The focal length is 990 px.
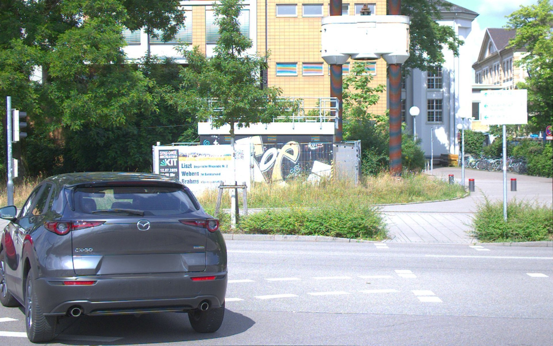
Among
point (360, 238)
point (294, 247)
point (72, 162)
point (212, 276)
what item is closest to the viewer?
point (212, 276)

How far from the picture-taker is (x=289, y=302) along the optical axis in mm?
11851

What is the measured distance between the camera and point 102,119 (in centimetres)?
3548

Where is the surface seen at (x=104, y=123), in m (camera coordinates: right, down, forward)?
(-7.32, -1.98, 42.56)

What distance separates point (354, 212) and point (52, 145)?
2573 centimetres

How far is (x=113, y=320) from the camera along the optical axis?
8.24 meters

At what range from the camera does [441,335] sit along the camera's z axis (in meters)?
9.21

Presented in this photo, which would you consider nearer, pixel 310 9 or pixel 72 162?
pixel 72 162

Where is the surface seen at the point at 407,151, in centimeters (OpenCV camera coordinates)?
(537, -72, 3997)

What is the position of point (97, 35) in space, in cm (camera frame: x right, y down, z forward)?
(-628, -471, 3492)

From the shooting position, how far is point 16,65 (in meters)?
33.7

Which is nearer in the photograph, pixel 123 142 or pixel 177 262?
pixel 177 262

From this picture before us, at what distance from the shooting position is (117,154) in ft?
136

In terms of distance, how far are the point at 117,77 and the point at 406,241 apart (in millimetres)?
17231

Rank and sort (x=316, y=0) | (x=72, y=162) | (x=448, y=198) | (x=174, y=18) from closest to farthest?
(x=448, y=198), (x=174, y=18), (x=72, y=162), (x=316, y=0)

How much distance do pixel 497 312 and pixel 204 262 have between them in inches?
153

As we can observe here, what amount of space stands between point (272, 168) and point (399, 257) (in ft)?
52.9

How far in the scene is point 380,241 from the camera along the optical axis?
72.3ft

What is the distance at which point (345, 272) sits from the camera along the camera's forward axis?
15535 millimetres

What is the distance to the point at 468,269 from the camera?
16238 millimetres

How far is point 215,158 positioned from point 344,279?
19.3m

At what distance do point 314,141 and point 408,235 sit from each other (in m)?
11.3

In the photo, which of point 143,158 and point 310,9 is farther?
point 310,9
